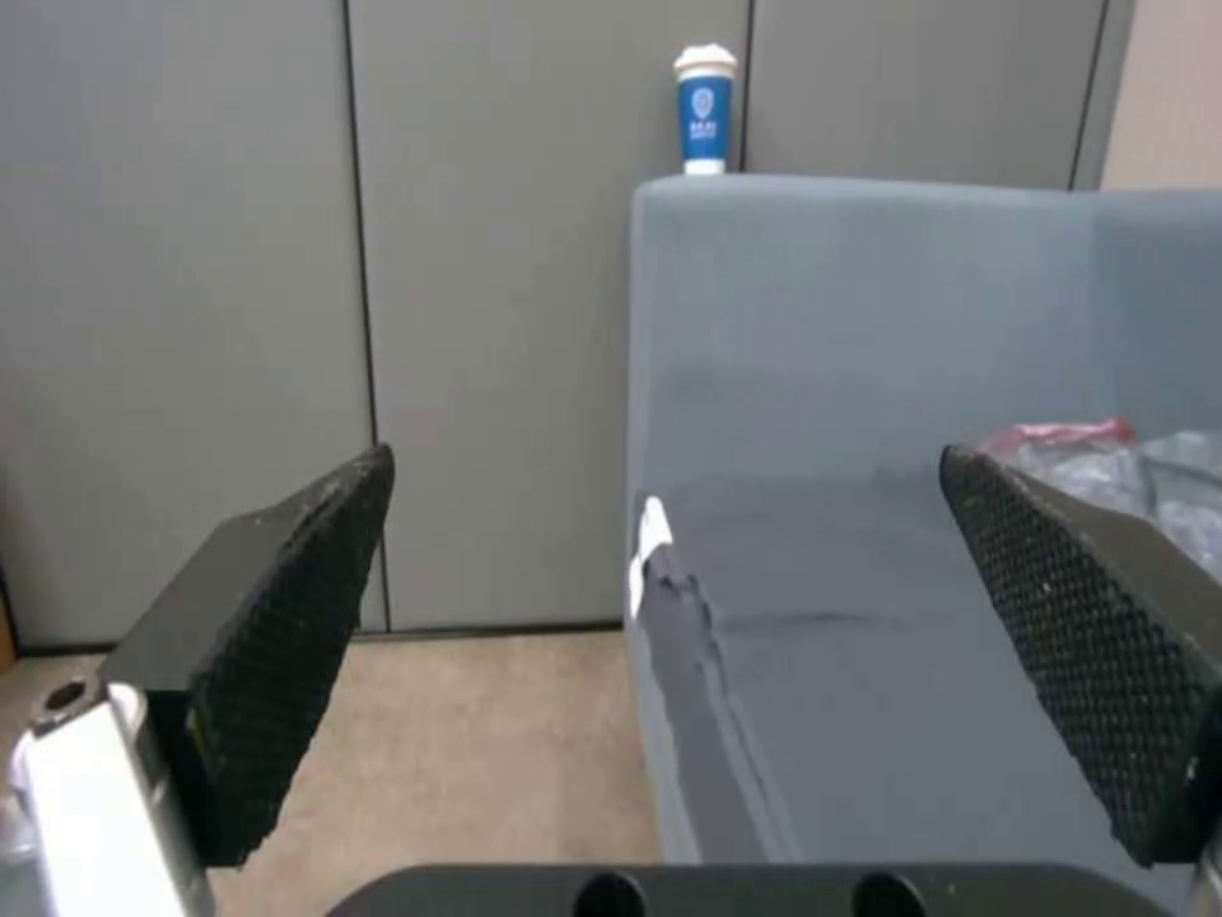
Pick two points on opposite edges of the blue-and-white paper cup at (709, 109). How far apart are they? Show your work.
Physical span ≈ 7.1 cm
Edge pixels: (679, 109), (731, 109)
Span in pixels = 731 − 679 = 52 px
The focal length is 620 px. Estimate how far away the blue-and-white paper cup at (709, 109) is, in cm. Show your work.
Depth = focal length × physical span / span in pixels = 620 × 7.1 / 52 = 84.7 cm
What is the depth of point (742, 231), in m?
0.814
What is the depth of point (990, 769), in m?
0.370
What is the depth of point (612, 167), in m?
0.912
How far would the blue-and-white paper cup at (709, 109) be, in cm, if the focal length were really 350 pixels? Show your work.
Depth = focal length × physical span / span in pixels = 350 × 7.1 / 52 = 47.8 cm
